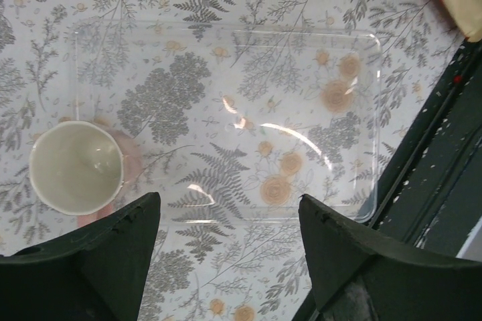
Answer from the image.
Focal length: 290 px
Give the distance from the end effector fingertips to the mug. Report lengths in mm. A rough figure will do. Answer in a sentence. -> It measures 222 mm.
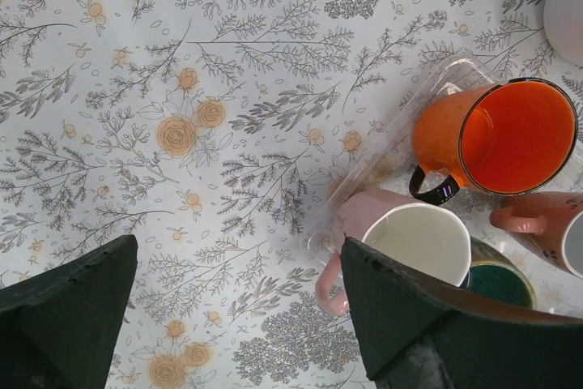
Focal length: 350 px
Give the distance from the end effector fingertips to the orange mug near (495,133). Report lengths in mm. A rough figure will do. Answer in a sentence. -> It measures 314 mm.
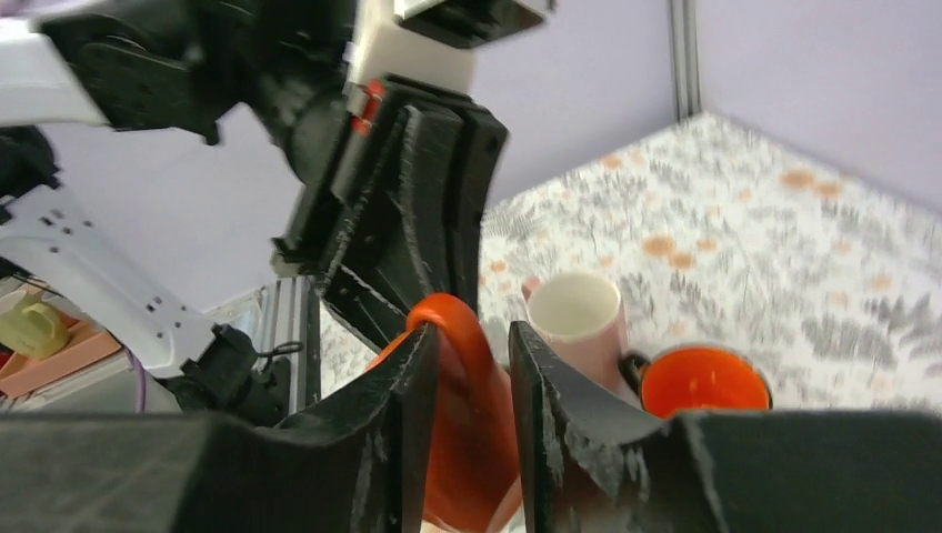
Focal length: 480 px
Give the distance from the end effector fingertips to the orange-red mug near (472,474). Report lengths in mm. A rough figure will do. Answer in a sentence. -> It measures 42 mm.
